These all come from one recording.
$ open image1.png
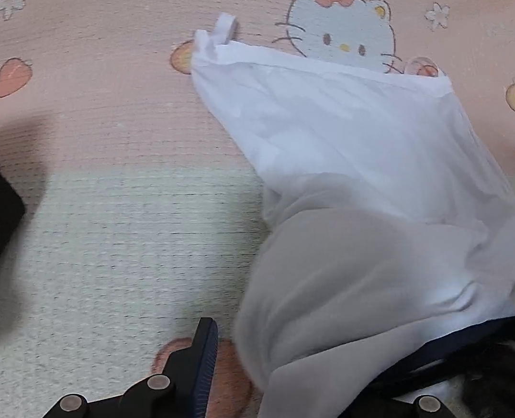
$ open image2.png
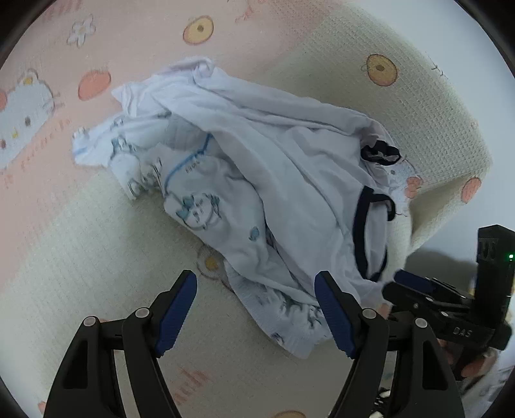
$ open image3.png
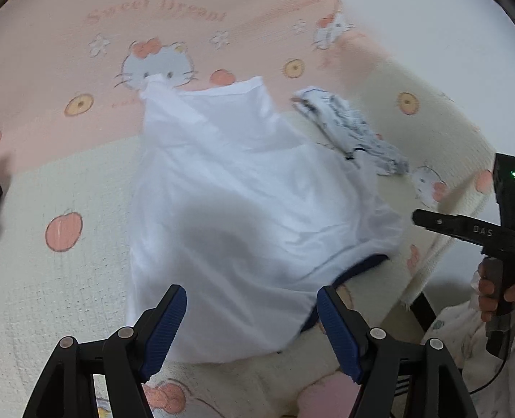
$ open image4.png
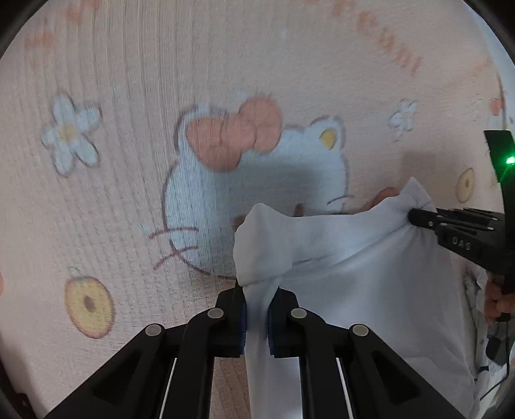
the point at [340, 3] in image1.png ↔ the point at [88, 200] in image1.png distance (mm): 375
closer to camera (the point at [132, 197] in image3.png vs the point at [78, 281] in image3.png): point at [78, 281] in image3.png
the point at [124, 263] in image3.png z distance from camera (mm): 188
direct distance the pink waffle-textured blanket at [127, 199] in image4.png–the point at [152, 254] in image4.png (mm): 46
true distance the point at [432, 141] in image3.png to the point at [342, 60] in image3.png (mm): 326
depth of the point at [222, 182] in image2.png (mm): 177
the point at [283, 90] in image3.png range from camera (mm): 526
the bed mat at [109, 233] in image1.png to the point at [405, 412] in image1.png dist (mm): 203
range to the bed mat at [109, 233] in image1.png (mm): 193
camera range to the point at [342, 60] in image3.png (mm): 489
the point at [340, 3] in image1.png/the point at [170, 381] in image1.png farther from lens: point at [340, 3] in image1.png
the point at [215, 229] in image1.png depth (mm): 207
